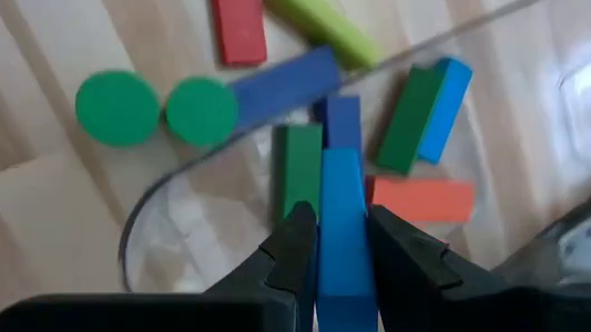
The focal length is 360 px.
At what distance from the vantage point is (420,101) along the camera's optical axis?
0.24 meters

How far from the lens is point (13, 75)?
17.5 centimetres

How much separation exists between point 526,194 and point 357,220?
283mm

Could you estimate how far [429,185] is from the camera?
250 millimetres

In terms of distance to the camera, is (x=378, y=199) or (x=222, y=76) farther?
(x=378, y=199)

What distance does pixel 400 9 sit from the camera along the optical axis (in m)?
0.25

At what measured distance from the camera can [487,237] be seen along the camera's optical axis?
0.30m

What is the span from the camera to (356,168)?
131 millimetres

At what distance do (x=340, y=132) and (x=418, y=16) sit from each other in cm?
11.2

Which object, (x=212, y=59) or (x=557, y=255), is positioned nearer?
(x=212, y=59)

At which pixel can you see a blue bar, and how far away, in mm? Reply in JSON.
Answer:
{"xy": [343, 195], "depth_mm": 118}

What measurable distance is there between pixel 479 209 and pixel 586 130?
0.502 feet

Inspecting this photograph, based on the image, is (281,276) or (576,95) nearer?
(281,276)

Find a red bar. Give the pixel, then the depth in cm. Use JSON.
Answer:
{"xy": [235, 6], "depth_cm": 19.3}

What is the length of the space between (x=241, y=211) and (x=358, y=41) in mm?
126

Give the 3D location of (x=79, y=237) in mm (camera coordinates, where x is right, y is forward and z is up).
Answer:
(-114, 194, -38)

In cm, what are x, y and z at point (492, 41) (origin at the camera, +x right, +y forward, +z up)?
(16.0, 28.1, 10.1)

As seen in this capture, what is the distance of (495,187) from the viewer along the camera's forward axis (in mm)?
301

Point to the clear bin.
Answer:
[165, 201]

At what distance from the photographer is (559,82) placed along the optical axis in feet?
1.03
